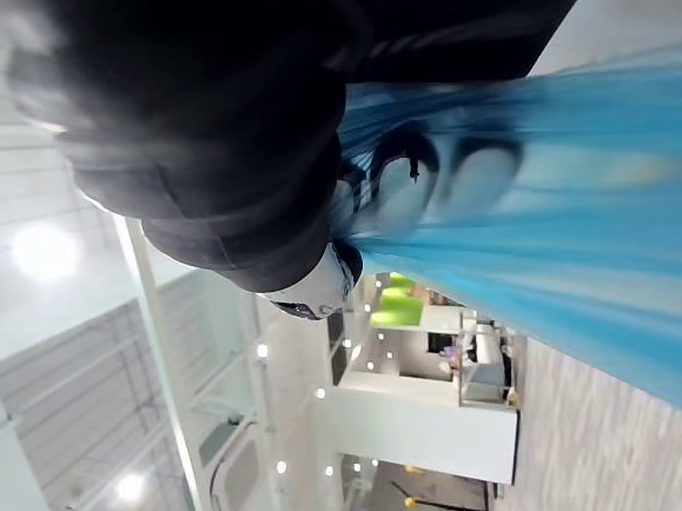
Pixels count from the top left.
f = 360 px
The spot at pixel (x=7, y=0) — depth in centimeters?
9.4

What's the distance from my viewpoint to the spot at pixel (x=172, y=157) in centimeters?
13.6

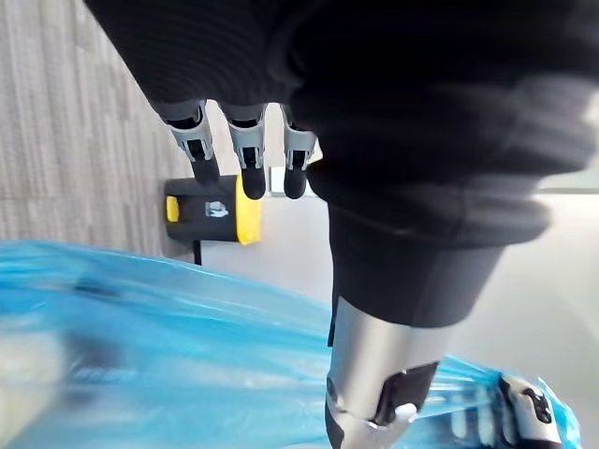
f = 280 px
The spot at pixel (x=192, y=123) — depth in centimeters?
12.3

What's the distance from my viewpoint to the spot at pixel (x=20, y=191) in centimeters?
69.2

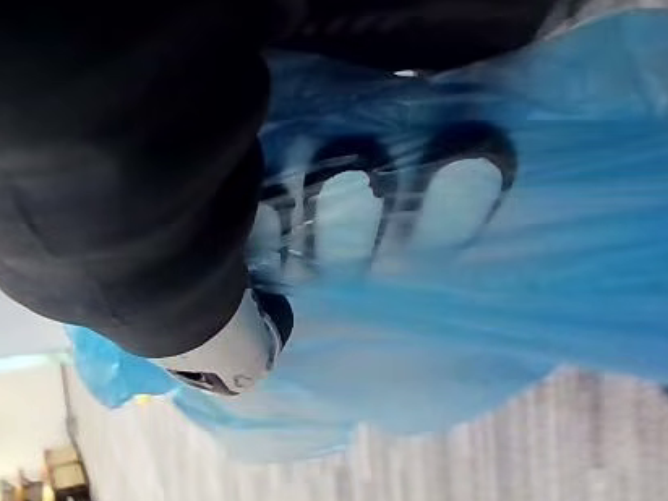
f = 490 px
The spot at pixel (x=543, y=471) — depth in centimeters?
65.8

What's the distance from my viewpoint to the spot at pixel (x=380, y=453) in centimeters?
92.0

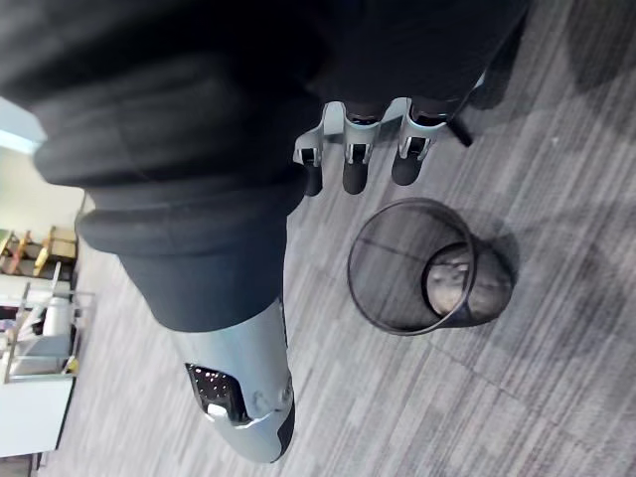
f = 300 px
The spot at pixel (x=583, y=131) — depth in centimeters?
52.2

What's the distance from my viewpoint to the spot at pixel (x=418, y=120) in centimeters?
9.9

